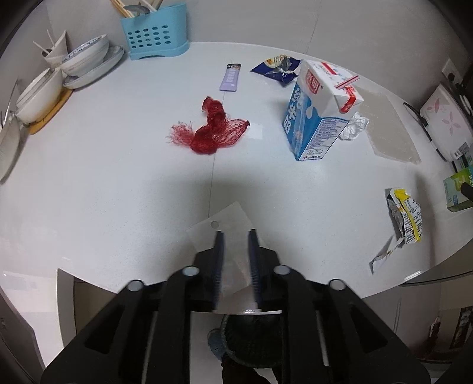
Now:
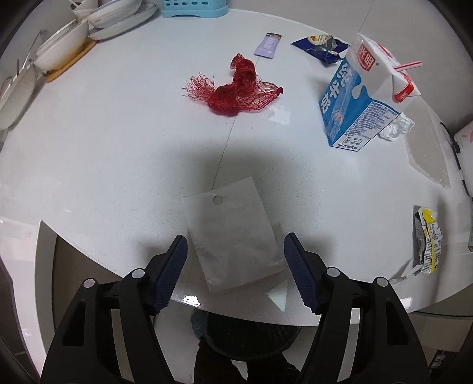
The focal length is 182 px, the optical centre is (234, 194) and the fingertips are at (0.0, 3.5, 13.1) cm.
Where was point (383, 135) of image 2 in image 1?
[344, 137]
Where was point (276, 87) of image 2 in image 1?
[243, 122]
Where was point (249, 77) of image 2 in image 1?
[220, 116]
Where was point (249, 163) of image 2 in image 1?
[233, 190]
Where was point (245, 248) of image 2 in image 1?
[243, 258]
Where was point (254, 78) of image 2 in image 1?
[224, 117]
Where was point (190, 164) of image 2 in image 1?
[186, 200]
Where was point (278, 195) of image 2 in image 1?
[261, 211]
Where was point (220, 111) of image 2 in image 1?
[201, 151]
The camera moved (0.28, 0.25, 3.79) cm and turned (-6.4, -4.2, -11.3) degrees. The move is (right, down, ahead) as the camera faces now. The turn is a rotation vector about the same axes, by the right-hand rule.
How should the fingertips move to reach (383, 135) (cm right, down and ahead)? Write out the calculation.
Same point in image 1: (344, 137)
Lens distortion: too large to triangulate
Estimated depth ≈ 16.9 cm
Right of the camera ≈ 19.5 cm
Down from the camera ≈ -7.7 cm
Offset = (right, down, depth) - fingertips = (19.5, -7.7, 16.9) - (0.0, 3.5, 13.1) = (19.5, -11.2, 3.8) cm
Between the fingers? no
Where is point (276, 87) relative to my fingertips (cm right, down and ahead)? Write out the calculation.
Same point in image 1: (243, 122)
Lens distortion: too large to triangulate
Estimated depth ≈ 15.6 cm
Right of the camera ≈ 4.2 cm
Down from the camera ≈ -10.6 cm
Offset = (right, down, depth) - fingertips = (4.2, -10.6, 15.6) - (0.0, 3.5, 13.1) = (4.2, -14.1, 2.5) cm
Between the fingers? no
